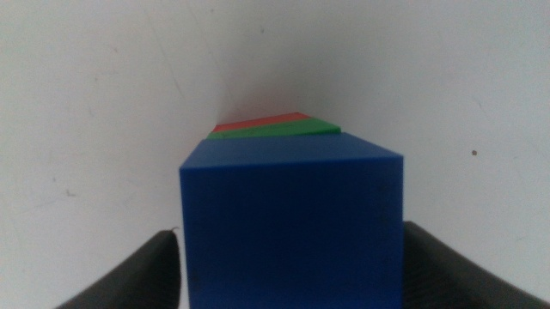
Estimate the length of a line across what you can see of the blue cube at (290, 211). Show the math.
True size ≈ 5.0 cm
Opposite edges: (182, 211), (401, 211)
Apparent size = 401 - 182 = 219 px
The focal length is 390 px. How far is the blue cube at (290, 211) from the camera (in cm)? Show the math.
Depth = focal length · true size / apparent size = 390 · 5.0 / 219 = 8.9 cm
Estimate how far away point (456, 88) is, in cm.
23.1
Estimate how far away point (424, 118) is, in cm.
23.3
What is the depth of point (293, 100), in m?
0.228
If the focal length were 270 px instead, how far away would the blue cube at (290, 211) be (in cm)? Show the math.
Depth = focal length · true size / apparent size = 270 · 5.0 / 219 = 6.2 cm
